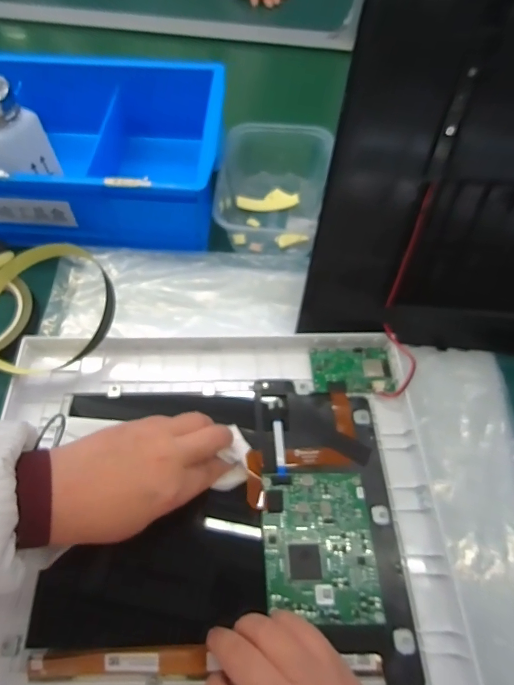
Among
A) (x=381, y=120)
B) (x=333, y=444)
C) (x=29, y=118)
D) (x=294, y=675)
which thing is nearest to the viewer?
(x=294, y=675)

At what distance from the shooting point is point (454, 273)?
12.62 inches

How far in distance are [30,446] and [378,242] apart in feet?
0.89

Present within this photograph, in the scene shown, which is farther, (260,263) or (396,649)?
(260,263)

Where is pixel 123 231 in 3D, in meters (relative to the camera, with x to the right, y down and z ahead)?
(-0.132, -0.109, 0.382)

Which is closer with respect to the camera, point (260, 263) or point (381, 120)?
point (381, 120)

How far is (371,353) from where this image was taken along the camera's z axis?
347 millimetres

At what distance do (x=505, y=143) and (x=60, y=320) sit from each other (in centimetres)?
36.2

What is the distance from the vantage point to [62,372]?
0.32m

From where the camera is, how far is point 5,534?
0.17m

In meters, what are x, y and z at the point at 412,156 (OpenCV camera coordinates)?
(0.096, -0.115, 0.259)

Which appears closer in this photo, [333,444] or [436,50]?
[436,50]

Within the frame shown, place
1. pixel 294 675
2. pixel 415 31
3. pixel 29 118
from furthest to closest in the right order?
pixel 29 118 → pixel 415 31 → pixel 294 675

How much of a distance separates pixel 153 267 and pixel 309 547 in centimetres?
27.0

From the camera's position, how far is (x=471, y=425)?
0.33 meters

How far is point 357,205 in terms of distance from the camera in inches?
10.86

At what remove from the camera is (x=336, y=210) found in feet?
0.92

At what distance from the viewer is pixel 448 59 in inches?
9.09

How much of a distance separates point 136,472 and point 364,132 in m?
0.24

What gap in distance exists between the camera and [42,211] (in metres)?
0.37

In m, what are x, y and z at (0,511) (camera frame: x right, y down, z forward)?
(-0.122, 0.081, 0.176)

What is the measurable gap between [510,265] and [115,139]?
1.457 feet

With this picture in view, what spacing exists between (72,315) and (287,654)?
11.92 inches
